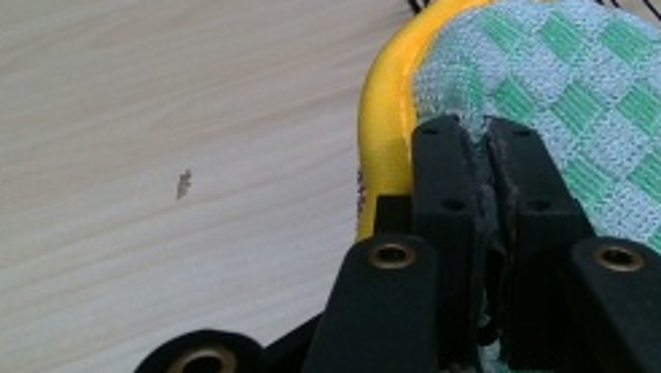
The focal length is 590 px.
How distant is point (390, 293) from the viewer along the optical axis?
0.065m

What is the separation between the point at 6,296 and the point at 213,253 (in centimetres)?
8.6

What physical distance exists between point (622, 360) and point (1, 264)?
0.933ft

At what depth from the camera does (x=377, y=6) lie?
0.336 m

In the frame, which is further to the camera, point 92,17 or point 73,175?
point 92,17

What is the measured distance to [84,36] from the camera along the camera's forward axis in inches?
13.53

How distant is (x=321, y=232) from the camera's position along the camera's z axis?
0.273 metres

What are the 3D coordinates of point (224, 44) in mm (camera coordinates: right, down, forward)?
(-58, -80, 332)

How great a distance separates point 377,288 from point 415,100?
0.224 ft

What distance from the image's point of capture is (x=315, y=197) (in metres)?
0.281

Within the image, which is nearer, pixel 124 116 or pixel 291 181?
pixel 291 181

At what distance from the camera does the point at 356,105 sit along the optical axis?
304 mm

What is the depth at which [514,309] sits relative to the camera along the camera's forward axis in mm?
79

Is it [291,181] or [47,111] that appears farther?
[47,111]

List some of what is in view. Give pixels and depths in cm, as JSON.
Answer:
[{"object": "round green-checked pot holder", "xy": [632, 148], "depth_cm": 11.9}]

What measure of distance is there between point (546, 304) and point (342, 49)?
0.861 feet

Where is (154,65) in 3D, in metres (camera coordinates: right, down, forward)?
(-0.094, -0.066, 0.329)

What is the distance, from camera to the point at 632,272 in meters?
0.065
